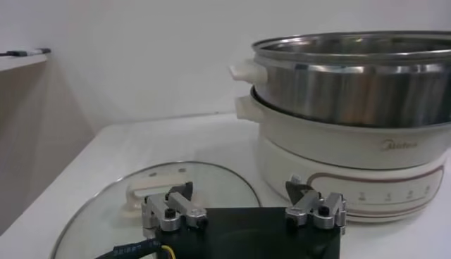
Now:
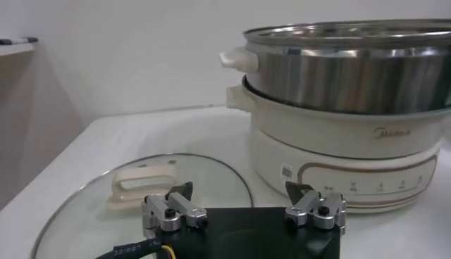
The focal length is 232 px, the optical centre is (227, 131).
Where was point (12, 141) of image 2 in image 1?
[25, 148]
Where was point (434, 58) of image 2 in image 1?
[439, 75]
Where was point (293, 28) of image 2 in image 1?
[300, 39]
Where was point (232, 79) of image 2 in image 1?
[241, 89]
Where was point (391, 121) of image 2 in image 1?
[398, 133]
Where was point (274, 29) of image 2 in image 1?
[282, 40]
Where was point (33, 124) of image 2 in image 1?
[46, 131]
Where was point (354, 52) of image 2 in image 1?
[361, 68]
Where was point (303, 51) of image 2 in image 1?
[310, 66]
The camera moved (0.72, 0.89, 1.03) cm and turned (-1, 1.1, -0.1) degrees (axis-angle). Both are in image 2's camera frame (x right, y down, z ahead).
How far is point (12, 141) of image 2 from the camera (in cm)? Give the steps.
In image 1: (25, 148)
Lens distortion: small
Without the rotation = (25, 148) rotated by (1, -1.1, 0.1) degrees = (17, 144)
Shift in x = 17 - 12 = 5 px, too small to triangulate
Depth ≈ 67.8 cm
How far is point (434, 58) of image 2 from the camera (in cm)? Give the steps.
In image 1: (439, 75)
Lens distortion: small
Without the rotation = (439, 75) rotated by (1, -1.1, 0.1) degrees = (432, 72)
Shift in y = 72 - 58 = 14 px
Pixels from centre = 72 - 131 = -59 px
Depth = (focal length × move down - pixels from centre × move ahead) / shift = (232 × 0.89 - (-59) × 1.03) / 14 = (206.48 - (-60.77)) / 14 = 267.25 / 14 = 19.1 cm
